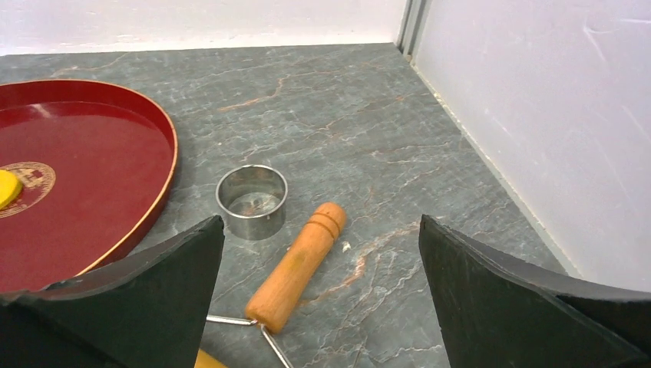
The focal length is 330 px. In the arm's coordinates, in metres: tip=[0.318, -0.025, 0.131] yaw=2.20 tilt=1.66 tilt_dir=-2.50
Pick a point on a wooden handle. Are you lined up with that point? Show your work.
Wooden handle: pixel (272, 303)
Going straight down, the gripper lands at: (310, 329)
Error right in the picture ≈ -0.026 m
Error up in the picture ≈ 0.004 m
Picture right, in the arm's axes = (cos(yaw), sin(yaw)) = (cos(2.20), sin(2.20)) = (-0.589, 0.808)
Picture up, in the arm's axes = (-sin(yaw), cos(yaw)) = (-0.808, -0.589)
Move = error right × picture right + error up × picture up = -0.026 × (-0.589, 0.808) + 0.004 × (-0.808, -0.589) = (0.012, -0.023) m
Goal = tip + move = (0.318, -0.025) + (0.012, -0.023) = (0.330, -0.048) m
Length of the move = √(0.012² + (-0.023)²) = 0.026 m
Lined up (within 0.02 m)? 0.026 ≥ 0.02, so no
